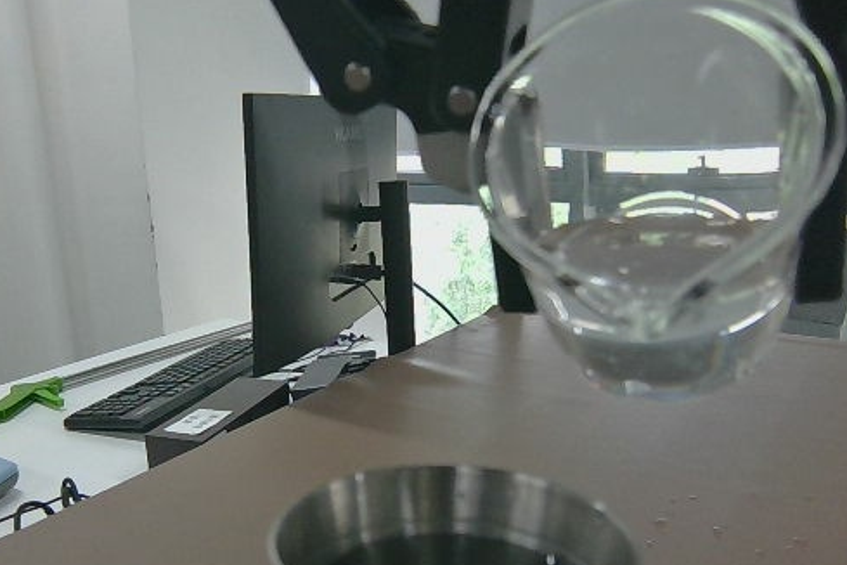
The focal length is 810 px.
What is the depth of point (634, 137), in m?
0.116
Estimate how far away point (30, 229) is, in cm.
244.3
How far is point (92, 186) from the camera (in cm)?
240.4
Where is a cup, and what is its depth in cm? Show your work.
Location: (657, 146)
Endpoints: (475, 122), (797, 235)
Size in the image = √((797 − 475)² + (235 − 122)²) = 341 px
Real size ≈ 4.9 cm
Distance from the camera = focal length × real size / size in the image = 810 × 4.9 / 341 = 11.6 cm
